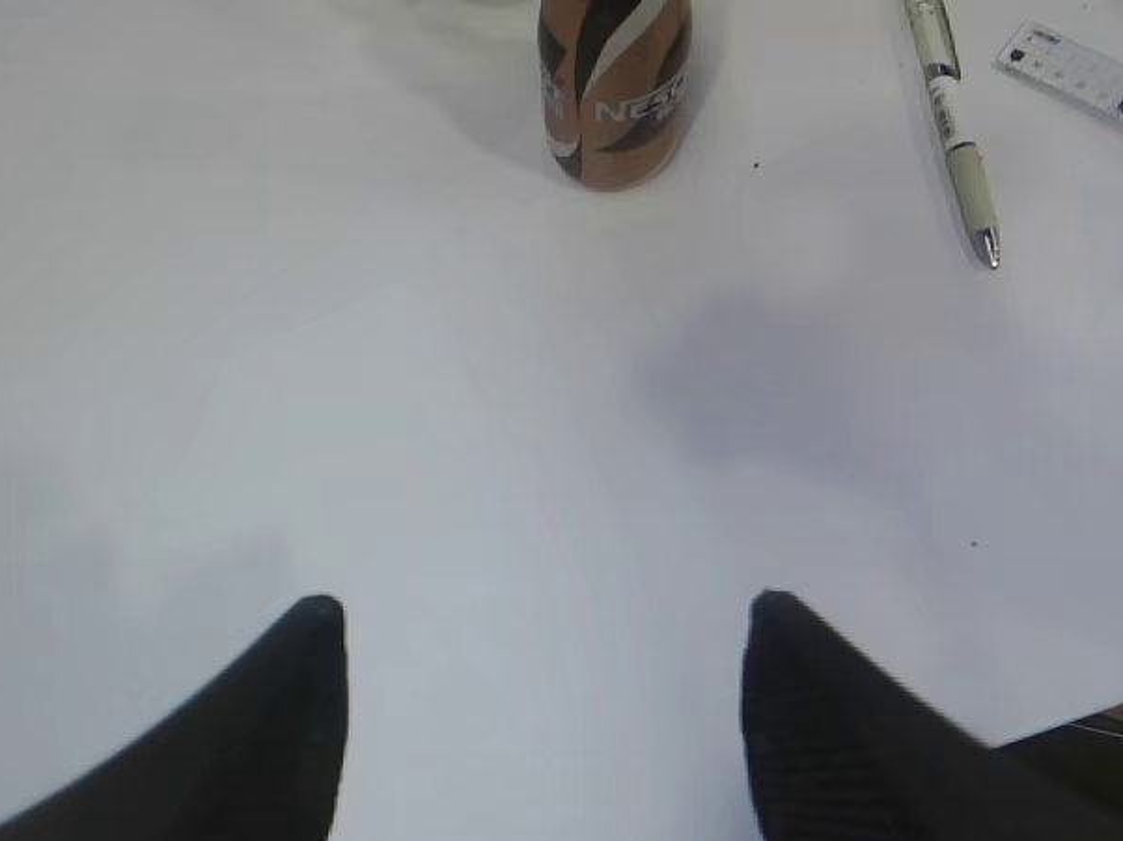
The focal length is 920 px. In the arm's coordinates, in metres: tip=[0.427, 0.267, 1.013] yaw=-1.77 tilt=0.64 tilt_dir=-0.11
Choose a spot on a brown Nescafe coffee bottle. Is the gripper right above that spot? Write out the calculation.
Brown Nescafe coffee bottle: pixel (614, 55)
Where the gripper would land: (575, 666)
Gap right in the picture ≈ 0.015 m
Gap up in the picture ≈ 0.198 m
Picture right, in the arm's axes = (cos(yaw), sin(yaw)) = (cos(-1.77), sin(-1.77)) = (-0.198, -0.980)
Picture up, in the arm's axes = (-sin(yaw), cos(yaw)) = (0.980, -0.198)
Move = gap right · picture right + gap up · picture up = 0.015 · (-0.198, -0.980) + 0.198 · (0.980, -0.198) = (0.191, -0.054) m
Target = tip + move = (0.427, 0.267) + (0.191, -0.054) = (0.618, 0.213) m
Length of the move = √(0.191² + (-0.054)²) = 0.198 m
Lined up (within 0.02 m)? 0.198 ≥ 0.02, so no
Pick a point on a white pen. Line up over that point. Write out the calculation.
White pen: pixel (967, 166)
Where the gripper would land: (575, 666)
Gap right in the picture ≈ 0.164 m
Gap up in the picture ≈ 0.202 m
Picture right, in the arm's axes = (cos(yaw), sin(yaw)) = (cos(-1.77), sin(-1.77)) = (-0.198, -0.980)
Picture up, in the arm's axes = (-sin(yaw), cos(yaw)) = (0.980, -0.198)
Move = gap right · picture right + gap up · picture up = 0.164 · (-0.198, -0.980) + 0.202 · (0.980, -0.198) = (0.165, -0.201) m
Target = tip + move = (0.427, 0.267) + (0.165, -0.201) = (0.592, 0.066) m
Length of the move = √(0.165² + (-0.201)²) = 0.260 m
Already lined up (within 0.02 m)? 0.260 ≥ 0.02, so no
